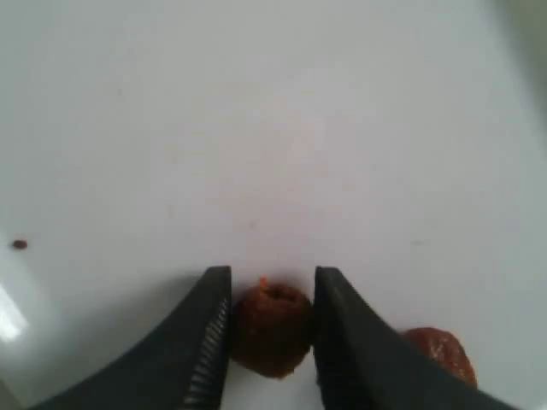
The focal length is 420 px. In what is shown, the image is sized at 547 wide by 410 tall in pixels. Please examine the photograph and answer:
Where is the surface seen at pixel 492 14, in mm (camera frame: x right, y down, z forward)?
(64, -50, 123)

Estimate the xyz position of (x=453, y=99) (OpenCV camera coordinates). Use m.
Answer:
(0.054, -0.026, 0.126)

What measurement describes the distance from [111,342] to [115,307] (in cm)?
1.1

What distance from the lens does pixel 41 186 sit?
120 millimetres

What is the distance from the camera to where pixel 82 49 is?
116 mm

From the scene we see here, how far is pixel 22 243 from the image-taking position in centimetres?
12.2

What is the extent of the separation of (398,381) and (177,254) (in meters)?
0.077

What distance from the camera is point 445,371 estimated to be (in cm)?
7.1

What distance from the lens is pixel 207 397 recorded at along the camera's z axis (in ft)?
0.273

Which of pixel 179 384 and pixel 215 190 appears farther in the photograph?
pixel 215 190

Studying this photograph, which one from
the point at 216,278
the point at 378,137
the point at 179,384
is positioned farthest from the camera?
the point at 378,137

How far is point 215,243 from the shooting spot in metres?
0.126

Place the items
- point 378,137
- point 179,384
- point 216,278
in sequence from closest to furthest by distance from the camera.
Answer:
point 179,384
point 216,278
point 378,137

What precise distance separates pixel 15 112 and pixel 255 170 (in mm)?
68

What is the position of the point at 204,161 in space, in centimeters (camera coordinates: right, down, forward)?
(-2.0, -0.7, 12.3)

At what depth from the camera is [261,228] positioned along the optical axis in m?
0.126

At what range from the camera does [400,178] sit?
127 millimetres

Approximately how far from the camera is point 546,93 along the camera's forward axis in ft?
0.416

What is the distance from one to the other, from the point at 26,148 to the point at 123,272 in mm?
44

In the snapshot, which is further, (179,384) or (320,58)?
(320,58)

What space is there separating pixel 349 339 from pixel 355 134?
0.064 m

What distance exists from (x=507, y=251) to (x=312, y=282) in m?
0.062

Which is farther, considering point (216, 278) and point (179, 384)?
point (216, 278)
